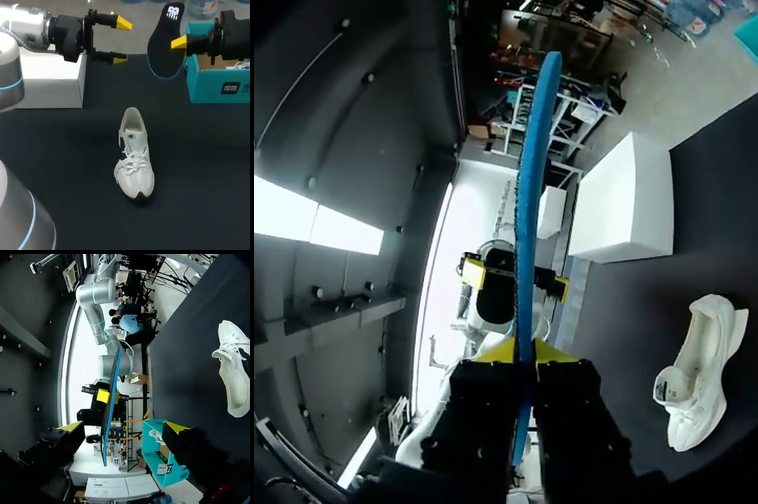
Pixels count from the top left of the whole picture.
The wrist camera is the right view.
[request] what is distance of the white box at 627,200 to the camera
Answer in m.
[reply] I'd estimate 0.436 m.
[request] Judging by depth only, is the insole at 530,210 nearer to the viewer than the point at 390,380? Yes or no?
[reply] yes
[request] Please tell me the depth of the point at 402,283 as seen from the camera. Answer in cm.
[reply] Estimated at 464.6 cm.
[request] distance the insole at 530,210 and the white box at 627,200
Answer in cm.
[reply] Best guess: 45.7 cm.
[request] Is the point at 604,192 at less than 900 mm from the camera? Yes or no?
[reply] yes
